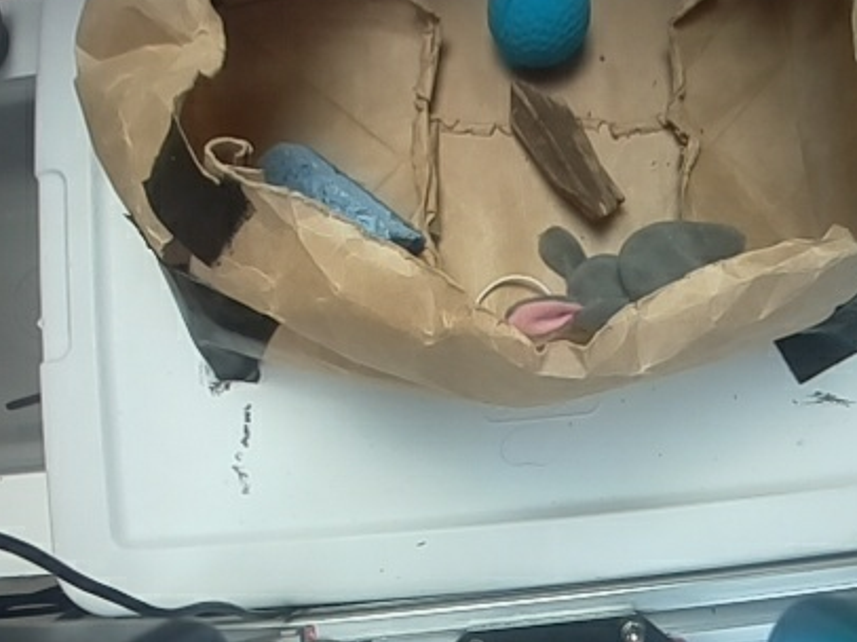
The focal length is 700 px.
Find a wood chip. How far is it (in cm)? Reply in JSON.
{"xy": [568, 153], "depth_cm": 28.0}
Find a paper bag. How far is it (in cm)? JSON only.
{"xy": [370, 305], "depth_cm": 16.5}
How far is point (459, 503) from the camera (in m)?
0.282
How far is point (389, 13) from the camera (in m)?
0.292
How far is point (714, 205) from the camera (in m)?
0.287
